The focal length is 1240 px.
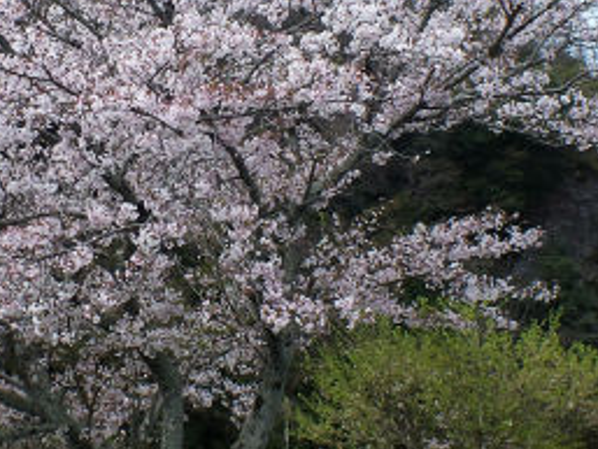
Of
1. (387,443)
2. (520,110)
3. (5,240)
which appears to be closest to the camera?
(5,240)

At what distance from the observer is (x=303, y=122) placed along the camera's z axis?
9558 millimetres

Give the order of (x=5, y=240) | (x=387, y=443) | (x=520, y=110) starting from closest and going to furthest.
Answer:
(x=5, y=240) → (x=520, y=110) → (x=387, y=443)

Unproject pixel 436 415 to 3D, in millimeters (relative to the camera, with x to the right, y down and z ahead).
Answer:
(1606, 2245, 14988)

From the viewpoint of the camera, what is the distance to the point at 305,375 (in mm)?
18655

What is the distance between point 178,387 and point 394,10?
352 centimetres

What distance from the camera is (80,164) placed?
29.2 ft

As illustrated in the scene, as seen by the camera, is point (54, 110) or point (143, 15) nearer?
point (54, 110)

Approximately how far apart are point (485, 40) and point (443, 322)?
5232 millimetres

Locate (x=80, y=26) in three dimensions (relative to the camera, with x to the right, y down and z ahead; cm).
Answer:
(-180, -163, 1003)

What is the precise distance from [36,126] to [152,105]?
4.41ft

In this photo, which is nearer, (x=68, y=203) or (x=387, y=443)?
(x=68, y=203)

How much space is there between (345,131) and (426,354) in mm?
5753

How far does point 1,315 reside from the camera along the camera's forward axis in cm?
848

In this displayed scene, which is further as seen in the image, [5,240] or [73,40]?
[73,40]

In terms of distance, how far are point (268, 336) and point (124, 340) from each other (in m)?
1.10

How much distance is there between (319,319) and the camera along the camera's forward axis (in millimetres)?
8956

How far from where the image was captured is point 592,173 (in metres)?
37.5

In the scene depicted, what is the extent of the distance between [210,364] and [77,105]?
398 centimetres

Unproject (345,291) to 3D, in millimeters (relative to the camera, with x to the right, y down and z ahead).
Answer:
(361, 529, 9894)

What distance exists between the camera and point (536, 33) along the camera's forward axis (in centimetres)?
973

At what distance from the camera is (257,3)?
10.1 metres

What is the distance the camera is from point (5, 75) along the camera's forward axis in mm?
8713
